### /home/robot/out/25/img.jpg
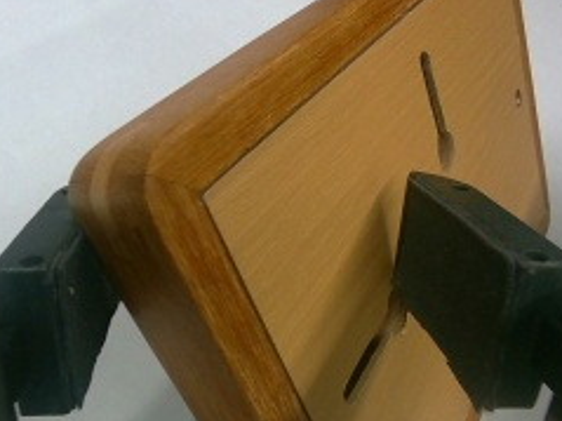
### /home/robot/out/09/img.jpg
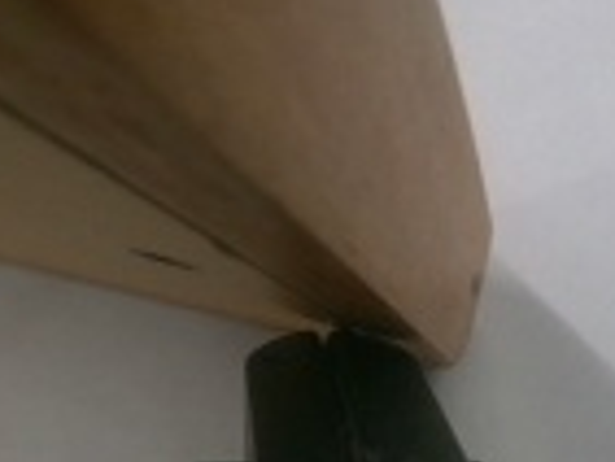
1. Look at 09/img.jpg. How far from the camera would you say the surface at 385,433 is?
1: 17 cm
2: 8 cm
2
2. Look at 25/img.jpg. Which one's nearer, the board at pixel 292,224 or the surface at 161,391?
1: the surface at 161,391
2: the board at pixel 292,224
2
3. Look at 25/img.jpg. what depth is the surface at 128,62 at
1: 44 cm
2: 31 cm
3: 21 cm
3
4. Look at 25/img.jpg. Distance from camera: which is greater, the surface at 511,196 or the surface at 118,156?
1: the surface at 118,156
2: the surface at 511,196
2
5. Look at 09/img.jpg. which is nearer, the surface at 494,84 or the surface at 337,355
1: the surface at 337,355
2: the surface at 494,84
1
